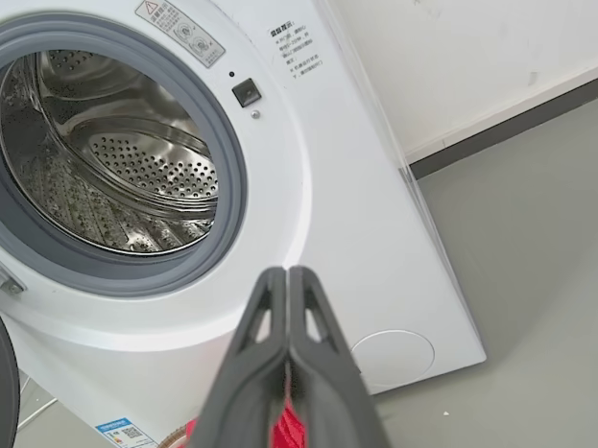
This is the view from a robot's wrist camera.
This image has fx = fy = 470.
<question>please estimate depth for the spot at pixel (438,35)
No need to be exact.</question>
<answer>About 39 in</answer>
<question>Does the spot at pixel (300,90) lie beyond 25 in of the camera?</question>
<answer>No</answer>
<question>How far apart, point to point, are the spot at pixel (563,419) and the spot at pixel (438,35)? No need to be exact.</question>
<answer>About 30 in</answer>
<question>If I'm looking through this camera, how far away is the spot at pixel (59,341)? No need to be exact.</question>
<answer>About 25 in</answer>
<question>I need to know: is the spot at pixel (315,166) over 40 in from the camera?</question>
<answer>No</answer>
